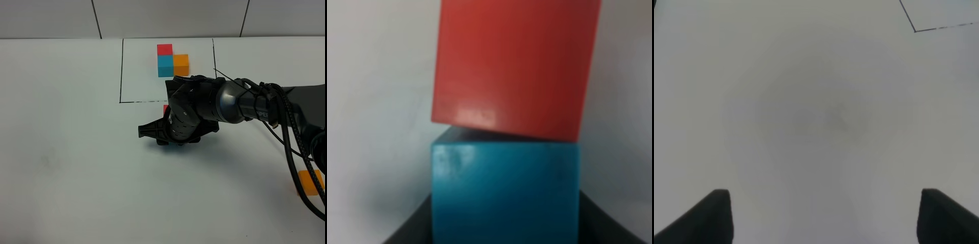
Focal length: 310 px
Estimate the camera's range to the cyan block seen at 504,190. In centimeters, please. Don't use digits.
Ten centimetres.

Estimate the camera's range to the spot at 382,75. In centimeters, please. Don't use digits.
Thirteen centimetres.

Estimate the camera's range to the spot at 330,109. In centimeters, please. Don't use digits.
Thirteen centimetres.

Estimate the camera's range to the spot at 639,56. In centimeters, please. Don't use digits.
Twelve centimetres.

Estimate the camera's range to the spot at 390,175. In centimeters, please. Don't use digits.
Thirteen centimetres.

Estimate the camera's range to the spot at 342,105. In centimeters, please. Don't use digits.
Thirteen centimetres.

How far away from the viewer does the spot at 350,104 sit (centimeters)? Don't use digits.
Thirteen centimetres.

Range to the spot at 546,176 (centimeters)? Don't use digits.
Ten centimetres.

